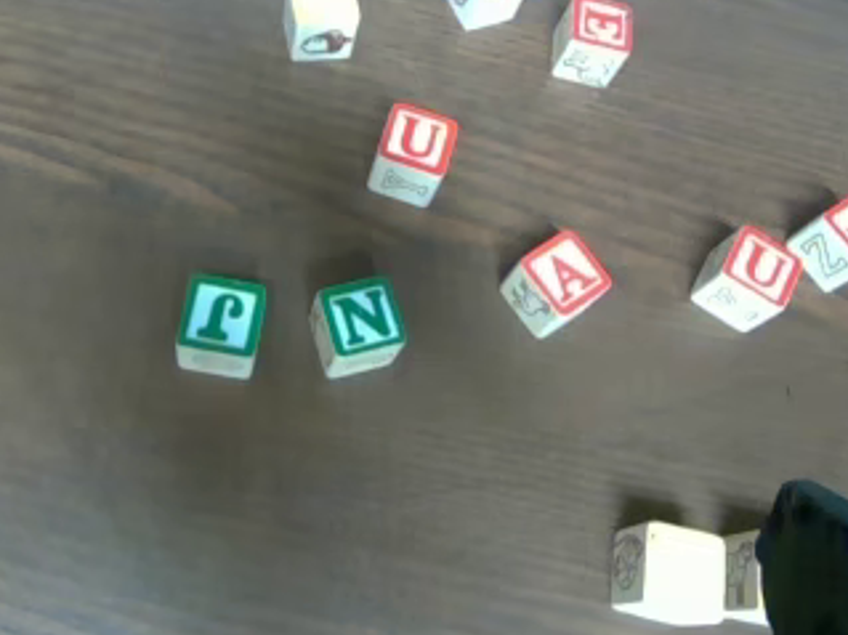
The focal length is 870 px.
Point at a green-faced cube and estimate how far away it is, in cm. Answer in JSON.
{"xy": [219, 330], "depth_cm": 32.8}
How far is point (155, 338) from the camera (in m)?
0.353
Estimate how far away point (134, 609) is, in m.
0.309
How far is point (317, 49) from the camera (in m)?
0.418
